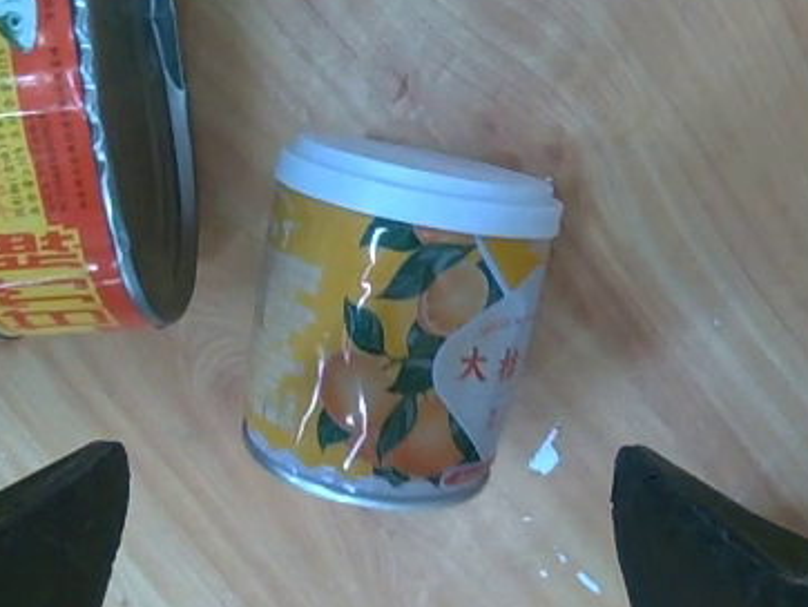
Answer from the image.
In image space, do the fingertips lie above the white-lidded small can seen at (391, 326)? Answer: no
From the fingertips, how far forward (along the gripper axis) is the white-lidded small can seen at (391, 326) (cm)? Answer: around 4.0 cm
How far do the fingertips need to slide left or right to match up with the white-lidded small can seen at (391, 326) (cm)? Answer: right: 0.4 cm
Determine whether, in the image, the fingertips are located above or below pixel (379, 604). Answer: above
